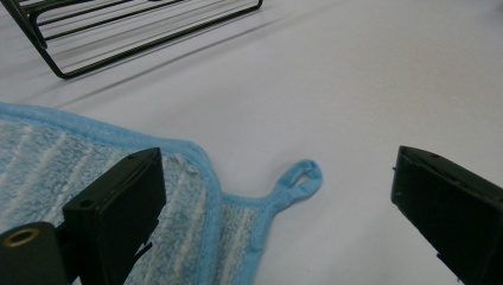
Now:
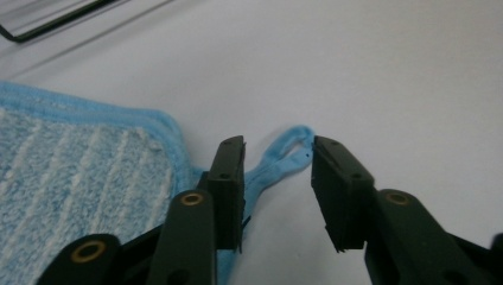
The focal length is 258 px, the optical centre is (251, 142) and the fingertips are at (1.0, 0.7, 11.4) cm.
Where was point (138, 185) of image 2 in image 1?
[177, 202]
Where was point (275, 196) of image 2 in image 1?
[286, 219]
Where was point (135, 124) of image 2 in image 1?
[173, 151]
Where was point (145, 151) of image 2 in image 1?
[182, 174]
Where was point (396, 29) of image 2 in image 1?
[382, 84]
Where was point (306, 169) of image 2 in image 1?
[312, 196]
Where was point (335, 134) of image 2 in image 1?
[335, 169]
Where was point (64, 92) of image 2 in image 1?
[108, 122]
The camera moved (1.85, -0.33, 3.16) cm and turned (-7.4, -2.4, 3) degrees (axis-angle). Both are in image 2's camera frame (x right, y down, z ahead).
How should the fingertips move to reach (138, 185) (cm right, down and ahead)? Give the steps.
Same point in image 1: (177, 202)
Lens distortion: small
Without the rotation = (177, 202) rotated by (7.4, 2.4, -3) degrees = (192, 171)
Disparity in x = 192 - 138 = 54 px
Pixels from centre = 192 - 251 = -59 px
Depth = (focal length × move right - pixels from centre × move ahead) / disparity = (258 × 1.85 - (-59) × 3.16) / 54 = (477.3 - (-186.44)) / 54 = 663.74 / 54 = 12.3 cm
Right of the camera = (x - centre x) × depth / focal length = (138 - 251) × 12.3 / 258 = -5.4 cm
Down from the camera = (y - centre y) × depth / focal length = (185 - 142) × 12.3 / 258 = 2.0 cm
From the fingertips = (right, down, depth) - fingertips = (-5.4, 2.0, 12.3) - (1.0, 0.7, 11.4) = (-6.4, 1.3, 0.9) cm
Between the fingers? no
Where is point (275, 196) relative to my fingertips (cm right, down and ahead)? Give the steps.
Same point in image 1: (286, 219)
Lens distortion: small
Without the rotation = (286, 219) rotated by (7.4, 2.4, -3) degrees = (299, 182)
Disparity in x = 299 - 275 = 24 px
Pixels from centre = 299 - 251 = 48 px
Depth = (focal length × move right - pixels from centre × move ahead) / disparity = (258 × 1.85 - 48 × 3.16) / 24 = (477.3 - 151.68) / 24 = 325.62 / 24 = 13.6 cm
Right of the camera = (x - centre x) × depth / focal length = (275 - 251) × 13.6 / 258 = 1.3 cm
Down from the camera = (y - centre y) × depth / focal length = (196 - 142) × 13.6 / 258 = 2.8 cm
From the fingertips = (right, down, depth) - fingertips = (1.3, 2.8, 13.6) - (1.0, 0.7, 11.4) = (0.3, 2.1, 2.2) cm
Between the fingers? no
